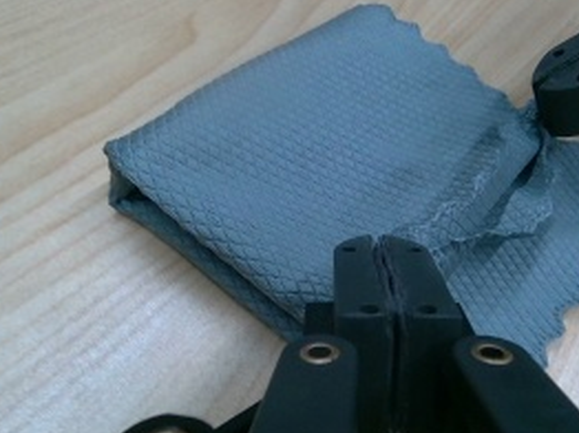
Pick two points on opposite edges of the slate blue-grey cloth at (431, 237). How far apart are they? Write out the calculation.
True size ≈ 11.0 cm
Endpoints: (208, 85), (562, 326)
Apparent size = √((562 - 208)² + (326 - 85)²) = 428 px
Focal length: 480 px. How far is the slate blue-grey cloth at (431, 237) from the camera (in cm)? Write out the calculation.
Distance = focal length · true size / apparent size = 480 · 11.0 / 428 = 12.3 cm
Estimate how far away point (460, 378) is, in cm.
6.6
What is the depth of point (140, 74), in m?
0.161
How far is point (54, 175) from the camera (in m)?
0.135
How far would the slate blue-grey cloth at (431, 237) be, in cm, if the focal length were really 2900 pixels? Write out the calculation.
Distance = focal length · true size / apparent size = 2900 · 11.0 / 428 = 74.5 cm
